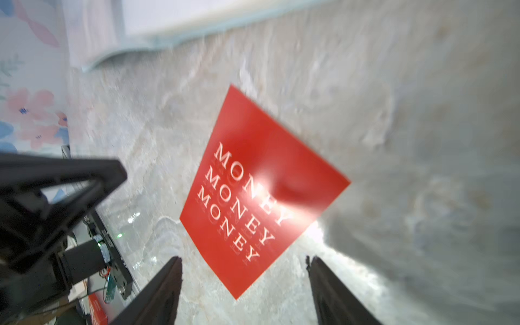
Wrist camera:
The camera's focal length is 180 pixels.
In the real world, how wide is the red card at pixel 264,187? I'd estimate 9.4 cm.
